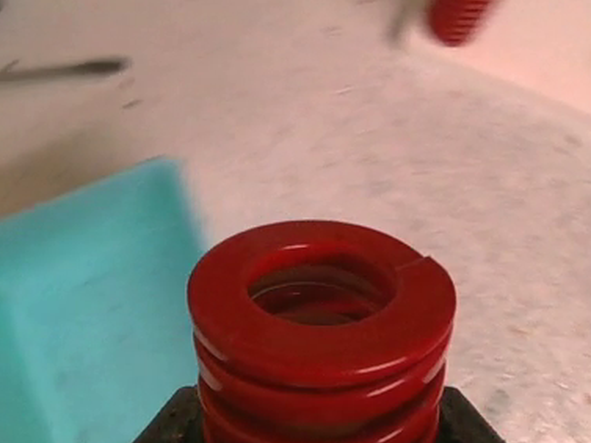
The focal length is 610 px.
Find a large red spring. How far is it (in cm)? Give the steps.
Pixel: (339, 434)
Edges: (201, 398), (439, 398)
Span in pixels = 439 - 201 = 238 px
Real span ≈ 2.9 cm
Depth = focal length * real span / span in pixels = 610 * 2.9 / 238 = 7.4 cm
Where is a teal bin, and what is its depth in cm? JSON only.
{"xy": [47, 324], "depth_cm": 28.1}
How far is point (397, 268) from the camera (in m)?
0.082
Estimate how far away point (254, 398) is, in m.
0.068
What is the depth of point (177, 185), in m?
0.295
